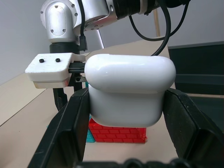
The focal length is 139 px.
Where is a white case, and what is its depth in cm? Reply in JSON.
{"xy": [129, 80], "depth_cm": 7.2}
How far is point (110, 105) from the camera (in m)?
0.09
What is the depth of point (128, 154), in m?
0.17
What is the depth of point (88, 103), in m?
0.09
